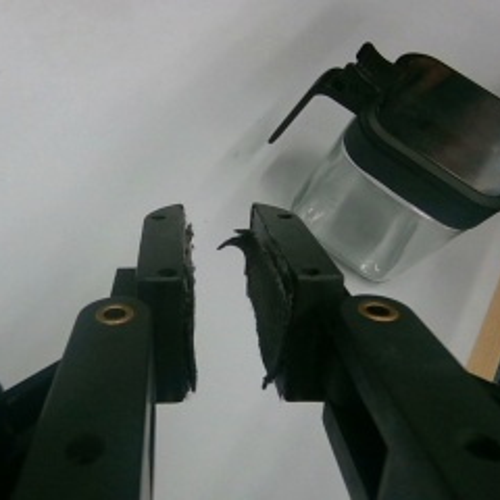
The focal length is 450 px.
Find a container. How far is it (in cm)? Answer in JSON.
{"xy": [411, 165], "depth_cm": 18.9}
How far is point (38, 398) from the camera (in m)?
0.068
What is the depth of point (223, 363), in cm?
22.2
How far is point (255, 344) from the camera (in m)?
0.230
